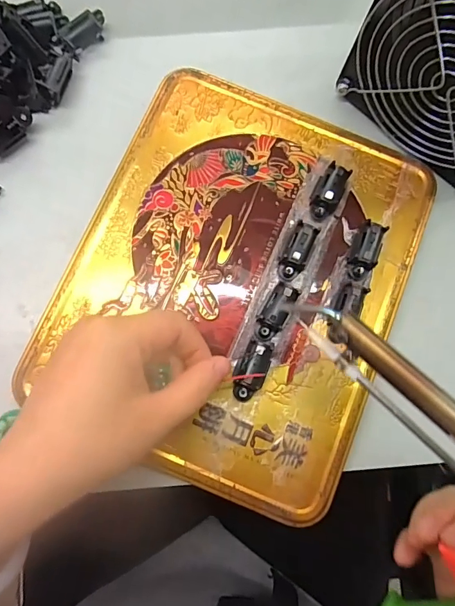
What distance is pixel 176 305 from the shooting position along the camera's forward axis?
0.244 metres

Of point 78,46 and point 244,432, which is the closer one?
point 244,432

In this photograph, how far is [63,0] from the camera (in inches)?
11.37

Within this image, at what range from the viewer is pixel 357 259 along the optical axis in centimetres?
24.6

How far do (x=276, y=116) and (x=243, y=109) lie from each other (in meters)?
0.022

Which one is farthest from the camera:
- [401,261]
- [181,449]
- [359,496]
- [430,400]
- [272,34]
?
[359,496]

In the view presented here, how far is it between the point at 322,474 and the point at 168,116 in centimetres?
23.8

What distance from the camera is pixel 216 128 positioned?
26.6 centimetres

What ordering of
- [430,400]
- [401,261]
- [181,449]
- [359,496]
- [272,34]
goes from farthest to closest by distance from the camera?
[359,496], [272,34], [401,261], [181,449], [430,400]

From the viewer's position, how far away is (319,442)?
23.6cm

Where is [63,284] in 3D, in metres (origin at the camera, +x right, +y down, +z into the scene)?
(-0.097, -0.011, 0.244)

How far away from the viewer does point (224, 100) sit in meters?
0.270

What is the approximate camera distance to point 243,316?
0.803ft

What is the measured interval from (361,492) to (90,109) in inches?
15.50

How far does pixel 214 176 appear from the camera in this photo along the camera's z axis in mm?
259

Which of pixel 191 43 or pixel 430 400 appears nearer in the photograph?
pixel 430 400

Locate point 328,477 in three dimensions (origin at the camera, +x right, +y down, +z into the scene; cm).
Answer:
(5.7, 9.9, 23.3)

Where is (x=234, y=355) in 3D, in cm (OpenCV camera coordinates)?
(0.4, 3.1, 24.0)

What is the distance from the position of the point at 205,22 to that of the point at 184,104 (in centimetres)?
10.8

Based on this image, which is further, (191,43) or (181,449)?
(191,43)

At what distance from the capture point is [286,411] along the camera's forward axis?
0.237m

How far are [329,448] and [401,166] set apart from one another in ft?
0.606
